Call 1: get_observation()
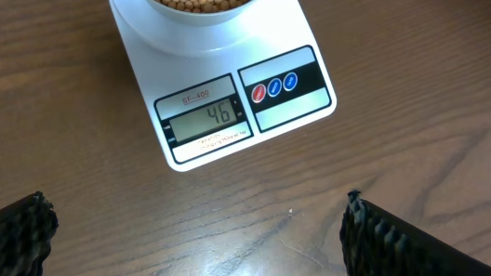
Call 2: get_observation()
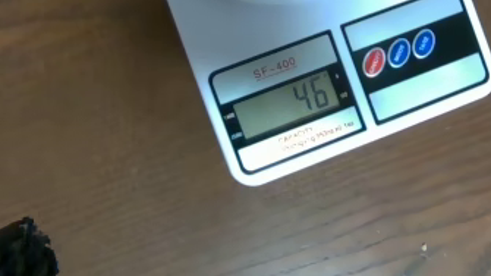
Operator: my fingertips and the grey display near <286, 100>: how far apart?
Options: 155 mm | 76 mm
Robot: 155 mm
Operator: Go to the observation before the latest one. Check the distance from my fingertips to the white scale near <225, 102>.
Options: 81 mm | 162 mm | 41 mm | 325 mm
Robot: 162 mm
